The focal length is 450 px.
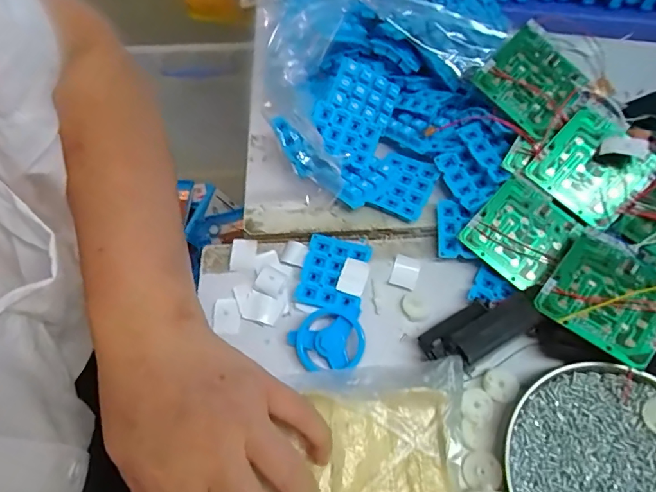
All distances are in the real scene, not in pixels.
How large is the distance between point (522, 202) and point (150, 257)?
0.882 ft

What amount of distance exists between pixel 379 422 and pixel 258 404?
82mm

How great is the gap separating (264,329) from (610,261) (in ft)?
0.813

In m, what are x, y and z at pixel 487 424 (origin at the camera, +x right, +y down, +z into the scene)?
(0.106, 0.119, 0.295)

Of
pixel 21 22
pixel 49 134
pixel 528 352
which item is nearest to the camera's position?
pixel 21 22

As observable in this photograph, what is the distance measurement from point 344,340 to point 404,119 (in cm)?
20.8

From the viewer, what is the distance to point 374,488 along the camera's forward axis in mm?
258

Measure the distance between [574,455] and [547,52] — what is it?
294 millimetres

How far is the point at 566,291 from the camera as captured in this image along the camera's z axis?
0.994 ft

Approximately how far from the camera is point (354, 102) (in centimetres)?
39.0

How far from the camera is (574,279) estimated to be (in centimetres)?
30.5

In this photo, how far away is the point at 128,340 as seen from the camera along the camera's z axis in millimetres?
239

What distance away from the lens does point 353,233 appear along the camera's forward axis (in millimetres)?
369

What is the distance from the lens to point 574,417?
28.8cm

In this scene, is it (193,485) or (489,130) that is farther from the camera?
(489,130)

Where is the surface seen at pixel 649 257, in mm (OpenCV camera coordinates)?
(221, 8, 306)

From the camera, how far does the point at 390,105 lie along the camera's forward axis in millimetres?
397

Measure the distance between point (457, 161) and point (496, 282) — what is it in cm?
10.7

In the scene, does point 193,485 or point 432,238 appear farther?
point 432,238

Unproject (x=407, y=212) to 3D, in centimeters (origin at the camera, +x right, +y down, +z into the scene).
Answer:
(6.5, -2.7, 36.3)

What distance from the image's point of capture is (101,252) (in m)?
0.254

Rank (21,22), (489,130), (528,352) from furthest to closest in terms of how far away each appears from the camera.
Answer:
(489,130) → (528,352) → (21,22)
